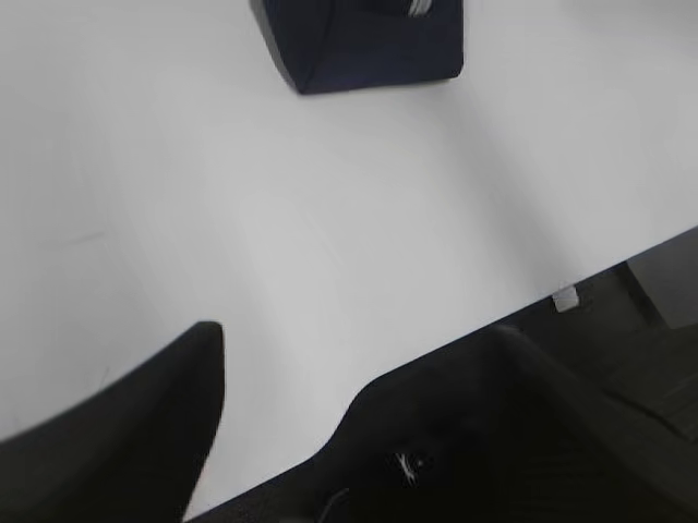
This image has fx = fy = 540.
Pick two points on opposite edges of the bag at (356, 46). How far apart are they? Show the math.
Real span ≈ 14.2 cm
Opposite edges: (278, 46), (462, 46)
Span in the image = 462 − 278 = 184 px
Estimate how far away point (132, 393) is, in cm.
8.4
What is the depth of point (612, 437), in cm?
7.5
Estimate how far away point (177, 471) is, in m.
0.091
